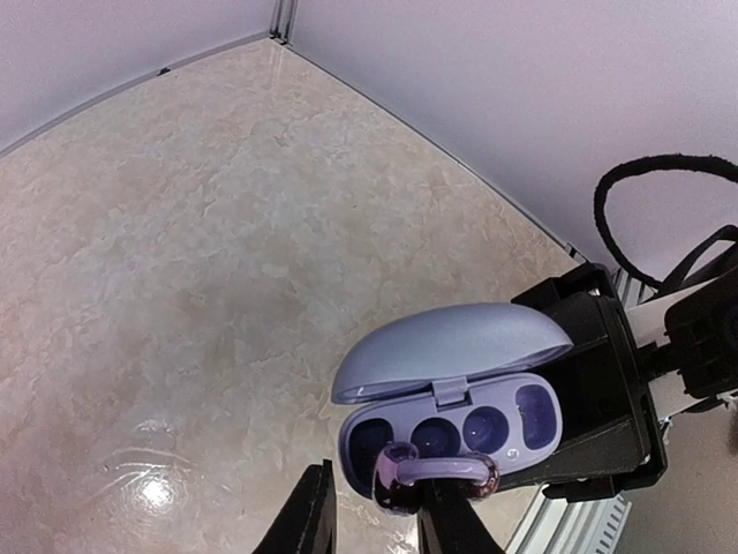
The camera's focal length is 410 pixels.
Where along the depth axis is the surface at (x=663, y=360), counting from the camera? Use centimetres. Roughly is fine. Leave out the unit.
13
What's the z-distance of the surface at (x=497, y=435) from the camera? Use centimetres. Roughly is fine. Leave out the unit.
10
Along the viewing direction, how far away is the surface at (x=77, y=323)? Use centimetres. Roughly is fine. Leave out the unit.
30
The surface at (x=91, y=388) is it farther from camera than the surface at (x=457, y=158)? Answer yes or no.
No
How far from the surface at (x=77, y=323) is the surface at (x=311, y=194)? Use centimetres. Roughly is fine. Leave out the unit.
28
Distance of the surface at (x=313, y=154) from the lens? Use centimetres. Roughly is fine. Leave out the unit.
48
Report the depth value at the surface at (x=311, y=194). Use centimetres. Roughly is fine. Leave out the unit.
45
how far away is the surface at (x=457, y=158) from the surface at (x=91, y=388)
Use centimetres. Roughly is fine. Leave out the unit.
55
